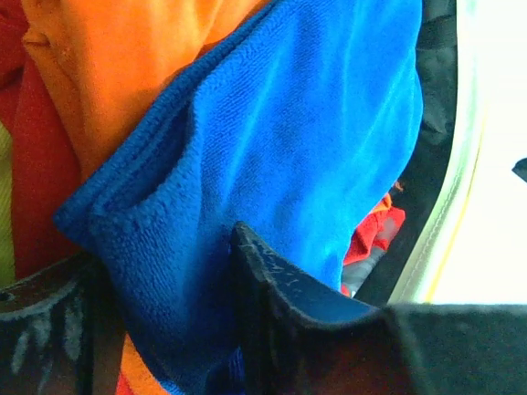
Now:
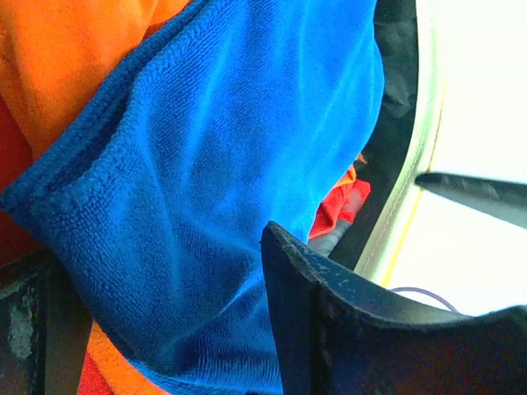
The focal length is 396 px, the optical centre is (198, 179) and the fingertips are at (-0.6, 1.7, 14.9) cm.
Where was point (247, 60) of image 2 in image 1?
[292, 82]
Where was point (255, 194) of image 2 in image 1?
[293, 217]
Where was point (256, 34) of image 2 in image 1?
[303, 56]
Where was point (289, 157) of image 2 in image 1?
[328, 181]
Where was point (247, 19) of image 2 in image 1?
[295, 41]
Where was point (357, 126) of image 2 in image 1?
[395, 152]
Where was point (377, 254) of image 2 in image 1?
[413, 286]
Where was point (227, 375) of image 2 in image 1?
out of view
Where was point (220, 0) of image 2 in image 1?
[271, 21]
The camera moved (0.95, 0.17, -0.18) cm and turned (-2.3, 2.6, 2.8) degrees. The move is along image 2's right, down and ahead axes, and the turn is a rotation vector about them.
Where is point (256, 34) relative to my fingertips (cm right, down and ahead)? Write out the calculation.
In image 1: (303, 56)
Lens distortion: small
Without the rotation = (303, 56) rotated by (2.3, -2.6, -2.8) degrees = (279, 35)
Shift in x = 279 - 256 = 23 px
Pixels from centre = 279 - 198 = 81 px
Depth = (focal length * move right - pixels from centre * move ahead) / shift = (396 * 0.95 - 81 * (-0.18)) / 23 = (376.2 - (-14.58)) / 23 = 390.78 / 23 = 17.0 cm
Right of the camera = (x - centre x) * depth / focal length = (256 - 198) * 17.0 / 396 = 2.5 cm
Down from the camera = (y - centre y) * depth / focal length = (34 - 179) * 17.0 / 396 = -6.2 cm
Offset = (right, down, depth) - fingertips = (2.5, -6.2, 17.0) - (-0.6, 1.7, 14.9) = (3.1, -7.9, 2.1) cm
Between the fingers? no
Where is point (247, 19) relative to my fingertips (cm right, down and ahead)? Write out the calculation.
In image 1: (295, 41)
Lens distortion: small
Without the rotation = (295, 41) rotated by (2.3, -2.6, -2.8) degrees = (270, 20)
Shift in x = 270 - 247 = 23 px
Pixels from centre = 270 - 198 = 72 px
Depth = (focal length * move right - pixels from centre * move ahead) / shift = (396 * 0.95 - 72 * (-0.18)) / 23 = (376.2 - (-12.96)) / 23 = 389.16 / 23 = 16.9 cm
Right of the camera = (x - centre x) * depth / focal length = (247 - 198) * 16.9 / 396 = 2.1 cm
Down from the camera = (y - centre y) * depth / focal length = (19 - 179) * 16.9 / 396 = -6.8 cm
Offset = (right, down, depth) - fingertips = (2.1, -6.8, 16.9) - (-0.6, 1.7, 14.9) = (2.7, -8.5, 2.0) cm
Between the fingers? no
